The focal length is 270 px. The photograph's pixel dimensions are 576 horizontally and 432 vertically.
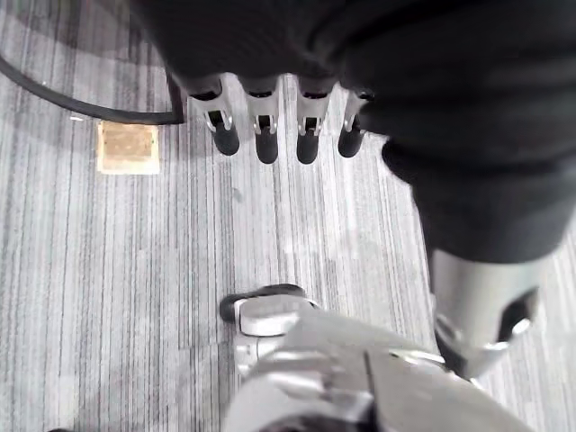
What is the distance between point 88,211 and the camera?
1.813 feet

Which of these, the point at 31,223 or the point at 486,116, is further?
the point at 31,223

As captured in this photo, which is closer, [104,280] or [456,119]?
[456,119]

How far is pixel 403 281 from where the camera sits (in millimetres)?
665

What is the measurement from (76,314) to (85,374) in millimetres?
110

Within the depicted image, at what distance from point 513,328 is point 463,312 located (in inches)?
0.87

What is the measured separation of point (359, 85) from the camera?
6.8cm

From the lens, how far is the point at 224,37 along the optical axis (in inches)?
2.87

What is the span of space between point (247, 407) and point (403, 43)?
196mm

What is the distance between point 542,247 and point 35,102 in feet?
2.65

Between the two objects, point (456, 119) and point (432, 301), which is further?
point (432, 301)

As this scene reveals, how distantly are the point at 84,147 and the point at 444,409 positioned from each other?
0.72 meters

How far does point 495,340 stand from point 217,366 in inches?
21.99

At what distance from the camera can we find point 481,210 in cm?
7.8

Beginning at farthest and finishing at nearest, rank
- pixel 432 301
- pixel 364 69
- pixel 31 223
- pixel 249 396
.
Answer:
pixel 432 301, pixel 31 223, pixel 249 396, pixel 364 69

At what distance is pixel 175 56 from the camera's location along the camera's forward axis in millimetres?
80

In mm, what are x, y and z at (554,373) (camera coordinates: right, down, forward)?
(677, 395, 715)

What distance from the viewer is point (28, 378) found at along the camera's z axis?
19.21 inches

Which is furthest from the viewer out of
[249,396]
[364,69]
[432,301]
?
[432,301]

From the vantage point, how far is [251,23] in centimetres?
6.8

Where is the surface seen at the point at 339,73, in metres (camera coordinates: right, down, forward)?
(0.011, -0.037, 0.069)

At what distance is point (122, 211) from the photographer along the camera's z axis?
1.842ft

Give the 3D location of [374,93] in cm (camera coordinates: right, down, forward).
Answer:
(1.9, -3.2, 6.8)
